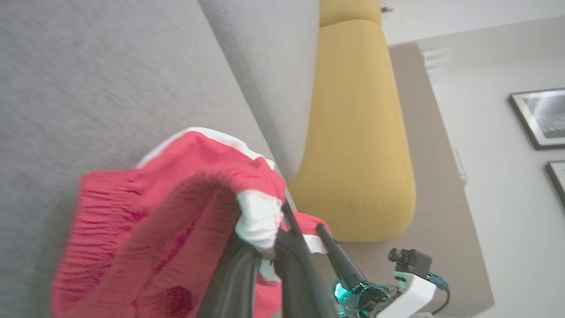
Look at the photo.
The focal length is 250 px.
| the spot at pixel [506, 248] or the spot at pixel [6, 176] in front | The spot at pixel [6, 176] |
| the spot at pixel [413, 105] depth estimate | 1.34m |
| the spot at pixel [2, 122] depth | 0.09m |
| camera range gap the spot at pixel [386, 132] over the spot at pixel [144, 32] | 0.71m |
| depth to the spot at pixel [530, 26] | 1.53m |
